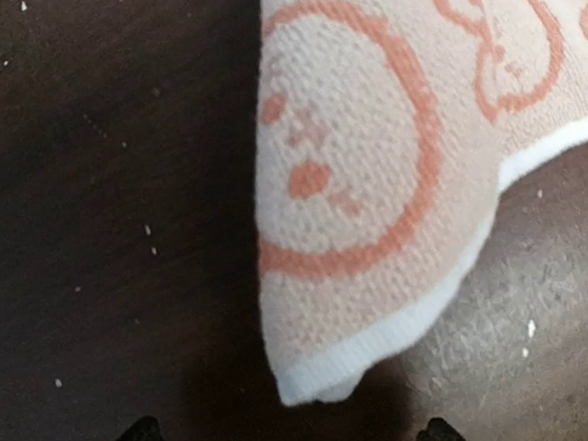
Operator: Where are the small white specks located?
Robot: The small white specks are on the dark surface, on both sides of the cloth.
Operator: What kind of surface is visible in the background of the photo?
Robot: A dark brown surface
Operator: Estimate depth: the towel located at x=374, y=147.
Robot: 6.6cm.
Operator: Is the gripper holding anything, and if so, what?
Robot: It is not clear from the photo whether the gripper is holding anything, as only small dark tips are visible at the bottom edge.
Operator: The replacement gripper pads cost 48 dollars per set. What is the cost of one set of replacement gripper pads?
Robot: One set of replacement gripper pads costs 48 dollars.
